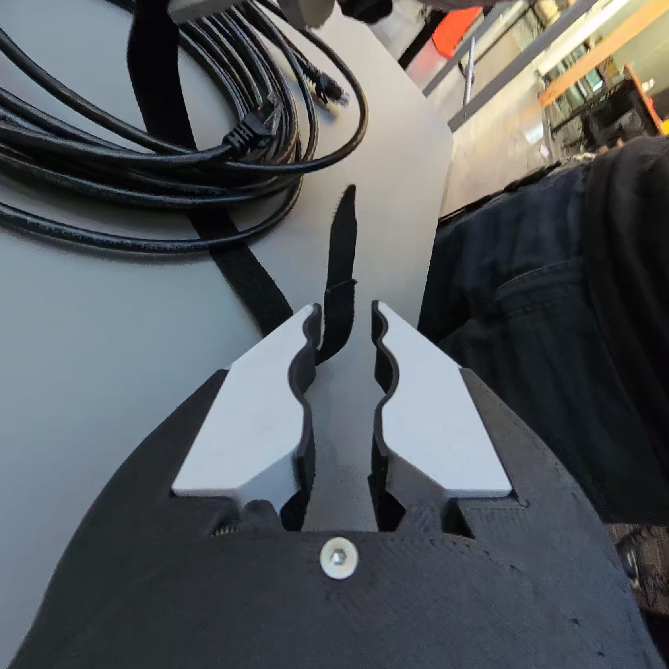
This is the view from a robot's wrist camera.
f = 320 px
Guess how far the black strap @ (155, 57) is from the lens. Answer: About 13.4 cm.
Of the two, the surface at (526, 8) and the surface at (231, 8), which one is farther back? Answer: The surface at (526, 8).
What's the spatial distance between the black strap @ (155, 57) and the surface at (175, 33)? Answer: About 1.2 cm.
